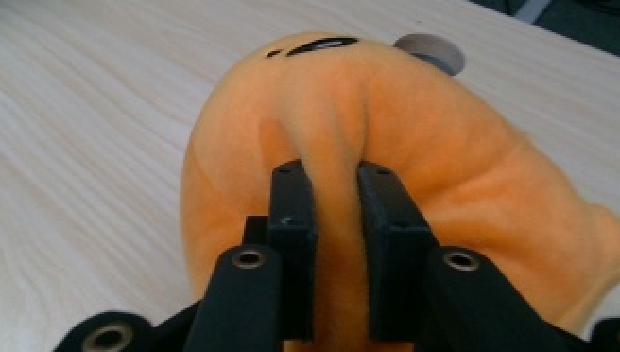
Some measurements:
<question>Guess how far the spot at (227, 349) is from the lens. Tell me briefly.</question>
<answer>Close to 2.0 inches.</answer>
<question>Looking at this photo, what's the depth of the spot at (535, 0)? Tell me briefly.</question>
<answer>About 62.6 inches.</answer>
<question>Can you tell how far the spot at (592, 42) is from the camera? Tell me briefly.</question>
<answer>That's 58.8 inches.</answer>
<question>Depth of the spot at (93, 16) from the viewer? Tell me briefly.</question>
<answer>Its depth is about 11.3 inches.</answer>
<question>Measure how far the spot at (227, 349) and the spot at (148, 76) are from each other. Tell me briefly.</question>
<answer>Around 9.3 inches, point to point.</answer>
